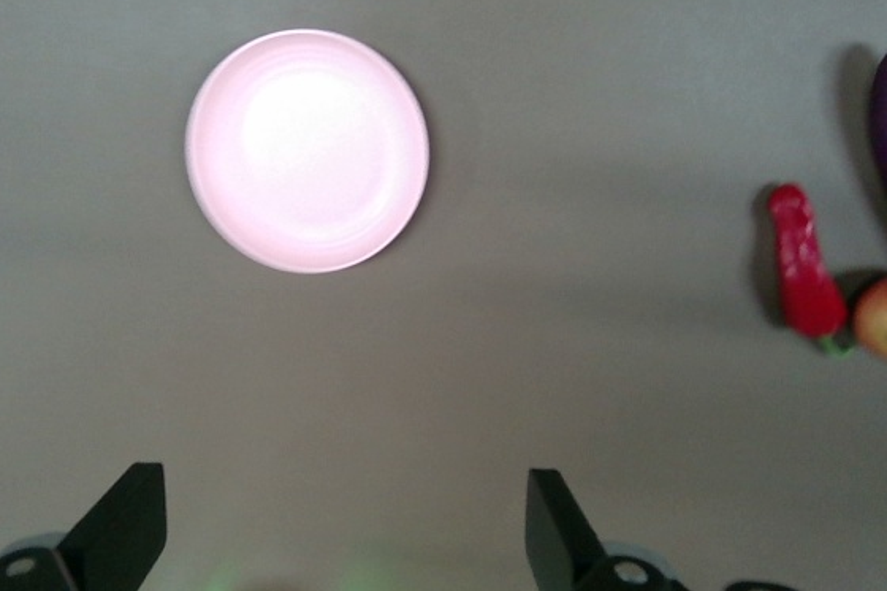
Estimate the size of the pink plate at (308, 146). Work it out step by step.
Physical span ≈ 19.7 cm
Edge pixels: (308, 30), (308, 271)
Span in the image = 271 - 30 = 241 px
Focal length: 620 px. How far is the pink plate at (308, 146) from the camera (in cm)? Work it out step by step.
Depth = focal length * physical span / span in the image = 620 * 19.7 / 241 = 50.7 cm
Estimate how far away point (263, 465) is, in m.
0.621
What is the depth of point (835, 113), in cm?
49.0
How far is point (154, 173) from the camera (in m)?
0.541
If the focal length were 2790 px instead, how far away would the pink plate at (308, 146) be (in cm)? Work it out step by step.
Depth = focal length * physical span / span in the image = 2790 * 19.7 / 241 = 228.1 cm
